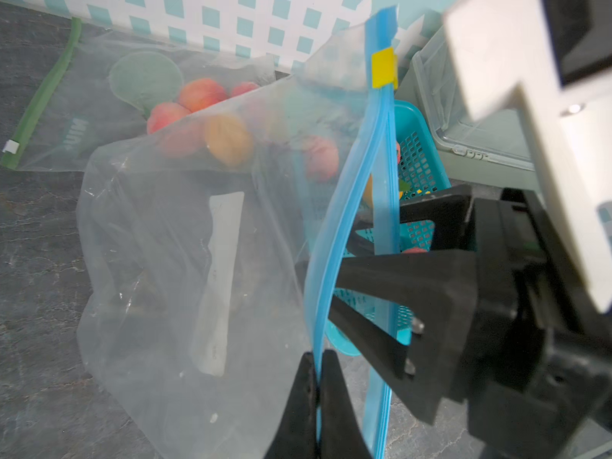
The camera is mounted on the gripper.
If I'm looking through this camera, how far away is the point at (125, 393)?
28.7 cm.

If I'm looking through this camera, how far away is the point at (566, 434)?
6.9 cm.

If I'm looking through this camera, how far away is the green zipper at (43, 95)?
36.8 cm.

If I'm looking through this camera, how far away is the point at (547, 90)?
6.1 cm.

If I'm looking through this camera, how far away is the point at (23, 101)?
36.1 cm.

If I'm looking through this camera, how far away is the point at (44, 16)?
41.3 cm.

